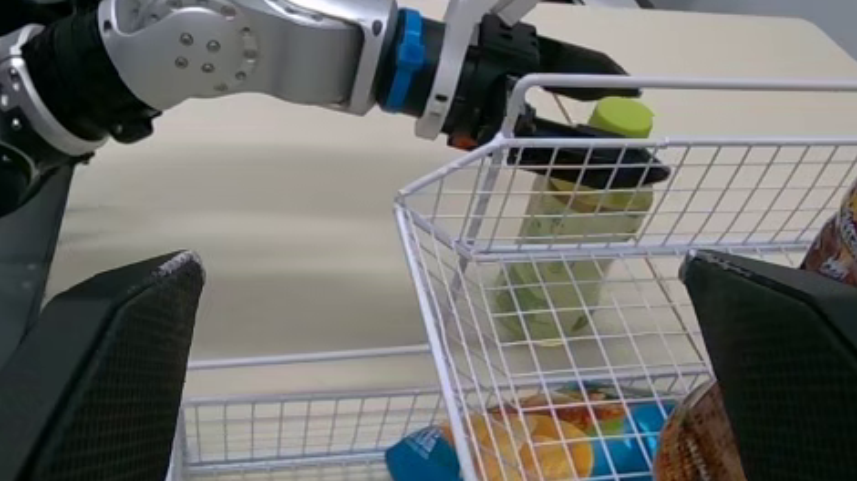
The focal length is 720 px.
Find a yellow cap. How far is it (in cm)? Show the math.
Position in the image: (628, 117)
Edges: (595, 111), (651, 122)
Apparent size = √((651 − 595)² + (122 − 111)²) = 57 px
True size ≈ 2.9 cm
Distance from the camera = focal length × true size ÷ apparent size = 720 × 2.9 ÷ 57 = 36.6 cm
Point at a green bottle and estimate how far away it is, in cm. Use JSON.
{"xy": [558, 212], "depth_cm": 35.8}
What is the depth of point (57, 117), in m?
0.35
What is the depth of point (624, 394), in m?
0.32
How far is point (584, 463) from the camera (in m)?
0.28
